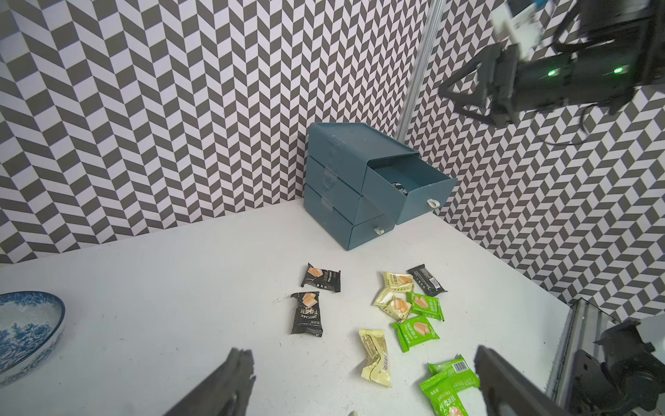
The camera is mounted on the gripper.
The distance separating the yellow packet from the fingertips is 32.9 cm.
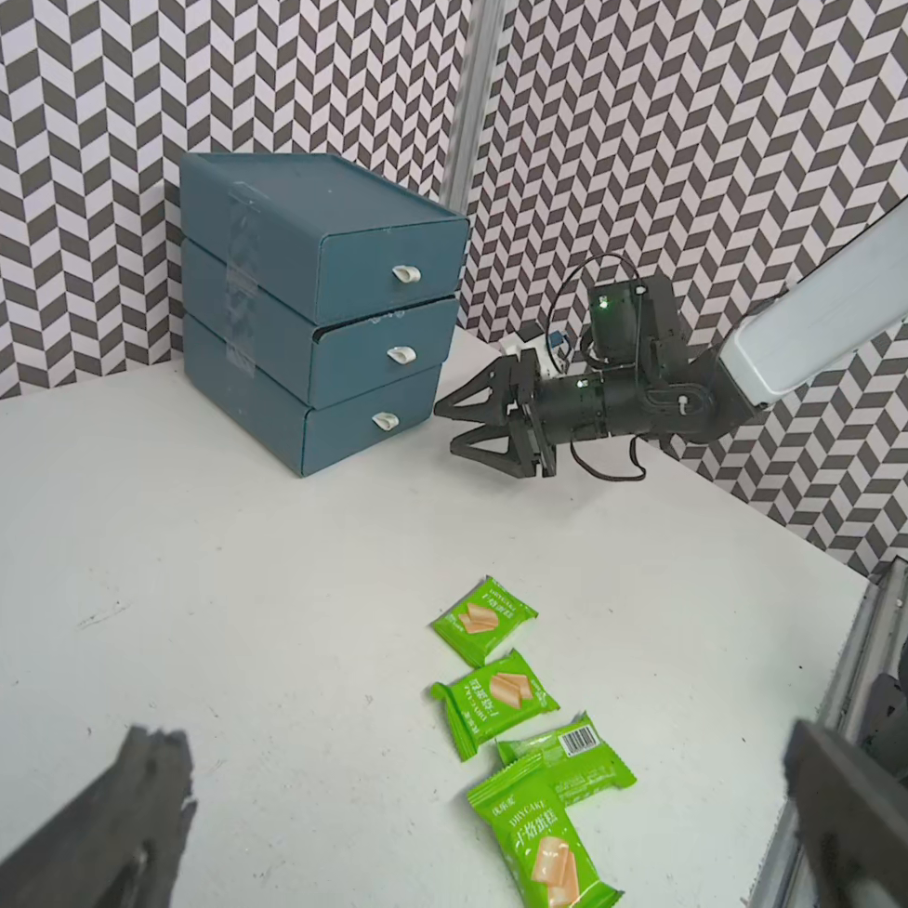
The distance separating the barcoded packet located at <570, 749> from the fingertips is 37.9 cm.
